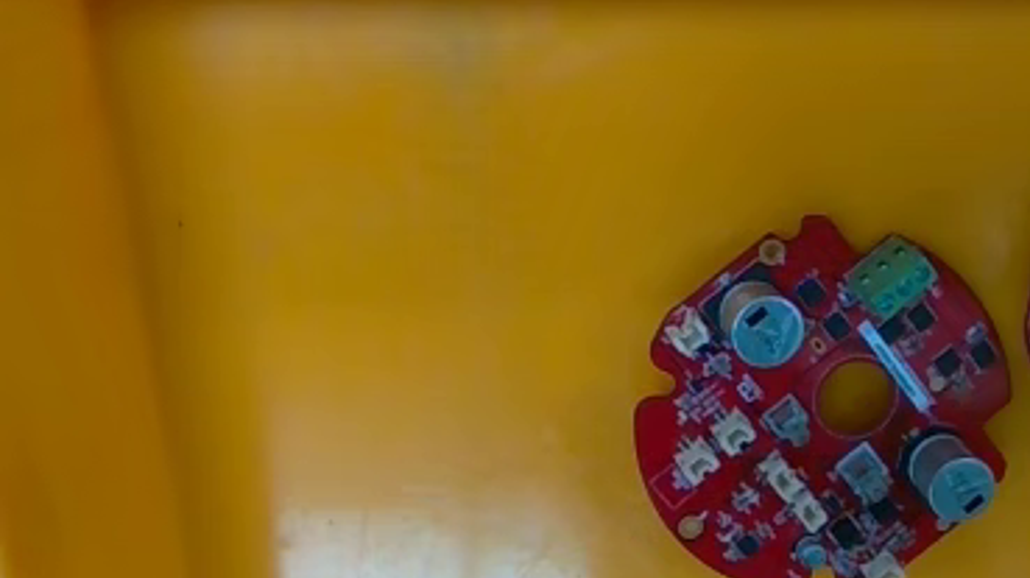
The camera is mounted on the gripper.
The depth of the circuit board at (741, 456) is 25.8 centimetres.
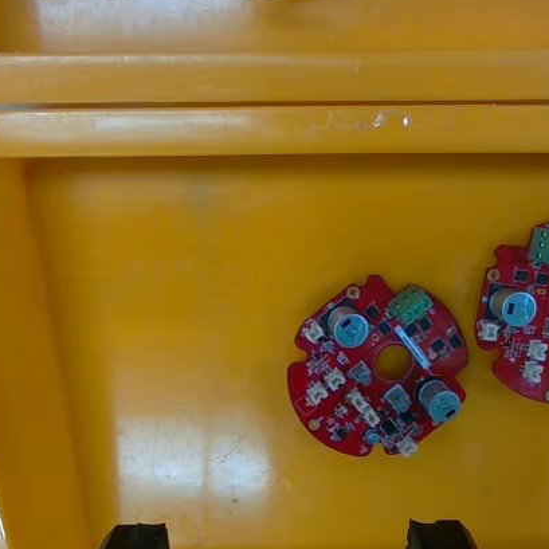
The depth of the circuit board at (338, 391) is 25.8 centimetres.
